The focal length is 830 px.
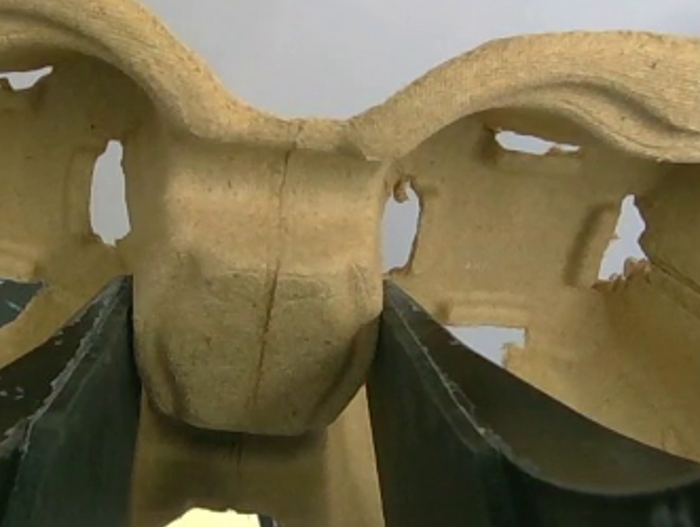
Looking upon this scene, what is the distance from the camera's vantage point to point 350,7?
543 millimetres

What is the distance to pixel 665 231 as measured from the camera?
0.540 feet

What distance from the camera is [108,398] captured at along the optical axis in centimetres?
10.8

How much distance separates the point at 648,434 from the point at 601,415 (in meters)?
0.010

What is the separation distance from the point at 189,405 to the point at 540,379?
85mm

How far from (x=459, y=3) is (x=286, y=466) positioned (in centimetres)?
45.5

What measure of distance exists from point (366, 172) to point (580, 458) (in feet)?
0.177

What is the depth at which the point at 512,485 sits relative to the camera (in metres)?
0.067

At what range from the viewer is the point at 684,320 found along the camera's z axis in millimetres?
164

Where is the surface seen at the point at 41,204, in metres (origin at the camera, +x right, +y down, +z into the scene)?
(-0.059, -0.011, 0.152)

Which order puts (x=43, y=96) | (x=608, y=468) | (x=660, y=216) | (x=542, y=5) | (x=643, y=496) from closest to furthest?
(x=643, y=496)
(x=608, y=468)
(x=43, y=96)
(x=660, y=216)
(x=542, y=5)

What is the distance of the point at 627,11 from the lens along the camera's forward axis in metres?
0.551

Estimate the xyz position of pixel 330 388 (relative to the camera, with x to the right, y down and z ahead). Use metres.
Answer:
(-0.003, 0.019, 0.130)

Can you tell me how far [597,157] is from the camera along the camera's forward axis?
0.158 metres

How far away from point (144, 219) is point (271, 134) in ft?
0.090

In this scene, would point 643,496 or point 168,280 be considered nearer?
point 643,496

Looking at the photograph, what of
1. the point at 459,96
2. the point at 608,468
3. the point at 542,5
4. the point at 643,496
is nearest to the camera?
the point at 643,496

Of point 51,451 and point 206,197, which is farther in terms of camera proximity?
point 206,197

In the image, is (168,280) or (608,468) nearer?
(608,468)

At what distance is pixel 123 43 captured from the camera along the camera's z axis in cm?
9.9

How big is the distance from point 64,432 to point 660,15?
0.557 metres

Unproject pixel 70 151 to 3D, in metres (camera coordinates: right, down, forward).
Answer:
(-0.051, -0.020, 0.146)

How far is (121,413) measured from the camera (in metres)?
0.118
